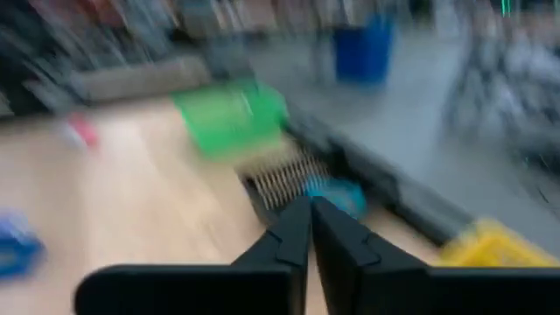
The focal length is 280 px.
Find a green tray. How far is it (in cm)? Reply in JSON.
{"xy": [234, 112], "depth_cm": 51.2}
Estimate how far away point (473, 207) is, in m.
1.599
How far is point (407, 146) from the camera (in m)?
2.182
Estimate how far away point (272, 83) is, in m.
3.343
